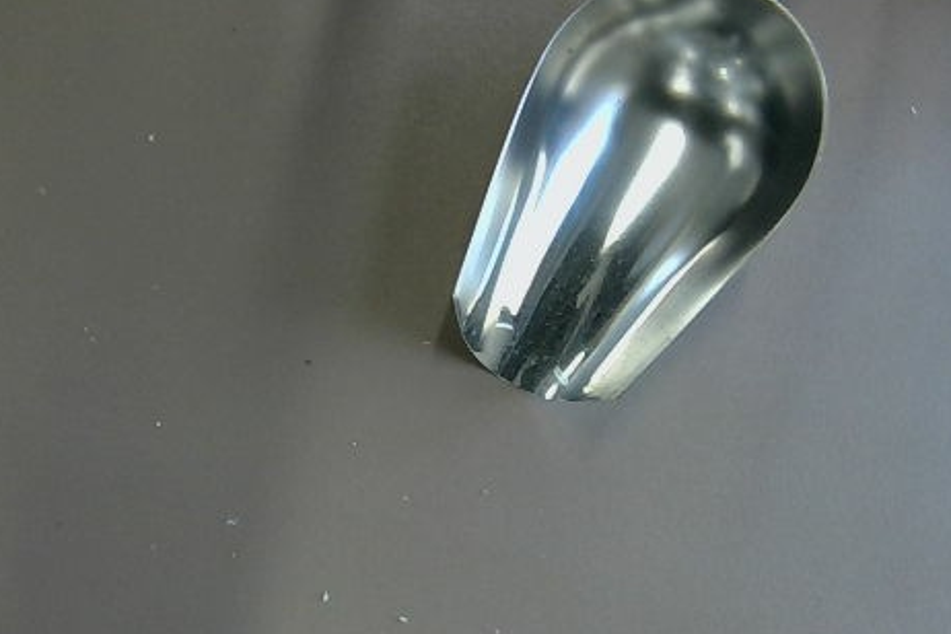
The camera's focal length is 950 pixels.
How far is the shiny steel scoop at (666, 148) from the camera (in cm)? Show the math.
Physical size ≈ 9.5 cm
Opposite edges: (528, 90), (791, 202)
Size in the image = √((791 - 528)² + (202 - 90)²) = 286 px
Depth = focal length × physical size / size in the image = 950 × 9.5 / 286 = 31.6 cm
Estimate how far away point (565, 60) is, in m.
0.310
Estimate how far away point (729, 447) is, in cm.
34.9
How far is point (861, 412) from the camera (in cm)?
35.2
